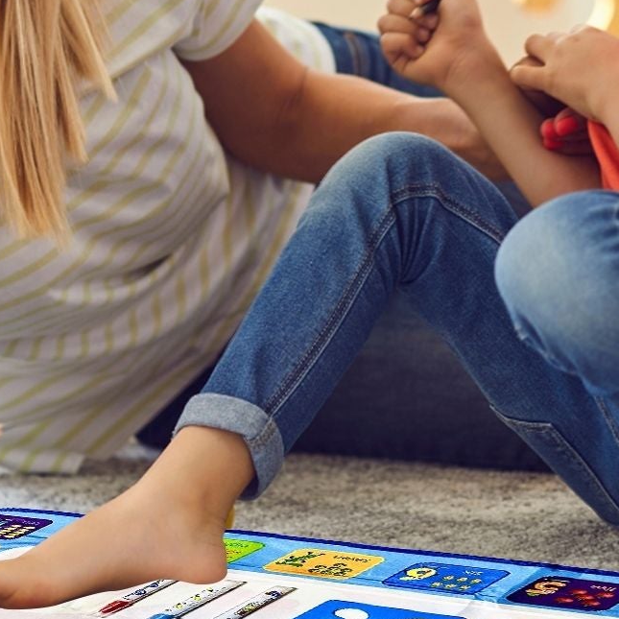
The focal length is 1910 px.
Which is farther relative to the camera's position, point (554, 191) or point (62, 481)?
point (62, 481)

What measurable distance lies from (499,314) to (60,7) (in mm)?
349

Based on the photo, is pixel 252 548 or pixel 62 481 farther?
pixel 62 481

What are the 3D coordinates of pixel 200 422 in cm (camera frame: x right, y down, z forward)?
(-6, 6, 107)

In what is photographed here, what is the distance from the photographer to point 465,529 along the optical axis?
3.96ft

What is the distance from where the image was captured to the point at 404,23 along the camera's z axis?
120 cm

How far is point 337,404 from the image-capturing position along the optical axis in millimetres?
1447

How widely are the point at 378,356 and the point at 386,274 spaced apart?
0.31 metres

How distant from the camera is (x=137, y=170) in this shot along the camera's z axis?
129 centimetres

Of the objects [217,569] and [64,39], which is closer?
[217,569]

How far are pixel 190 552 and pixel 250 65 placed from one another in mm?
480

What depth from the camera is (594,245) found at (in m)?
0.94

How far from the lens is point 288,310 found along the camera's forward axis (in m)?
1.10

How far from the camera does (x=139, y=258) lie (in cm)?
134

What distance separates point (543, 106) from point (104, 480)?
433mm

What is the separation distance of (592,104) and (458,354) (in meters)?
0.17

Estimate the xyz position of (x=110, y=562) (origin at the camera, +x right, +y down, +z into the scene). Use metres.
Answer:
(-0.10, 0.13, 1.01)

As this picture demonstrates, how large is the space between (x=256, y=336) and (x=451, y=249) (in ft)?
0.41

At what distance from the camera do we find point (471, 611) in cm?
101

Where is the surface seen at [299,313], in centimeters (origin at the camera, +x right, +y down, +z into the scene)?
(-1, 0, 109)

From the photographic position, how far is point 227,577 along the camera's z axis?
1090 millimetres
